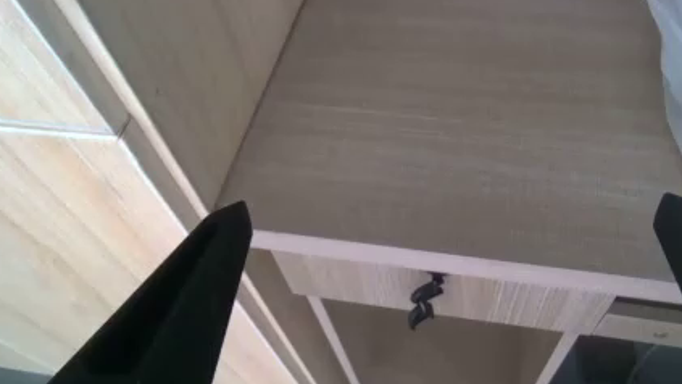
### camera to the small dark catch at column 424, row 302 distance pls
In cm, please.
41.7 centimetres

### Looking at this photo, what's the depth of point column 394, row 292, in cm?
45.8 centimetres

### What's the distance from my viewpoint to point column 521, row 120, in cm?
43.4 centimetres

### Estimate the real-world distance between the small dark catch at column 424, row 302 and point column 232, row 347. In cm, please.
28.9 centimetres

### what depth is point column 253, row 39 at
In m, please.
0.461 metres

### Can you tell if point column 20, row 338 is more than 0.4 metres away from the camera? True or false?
True

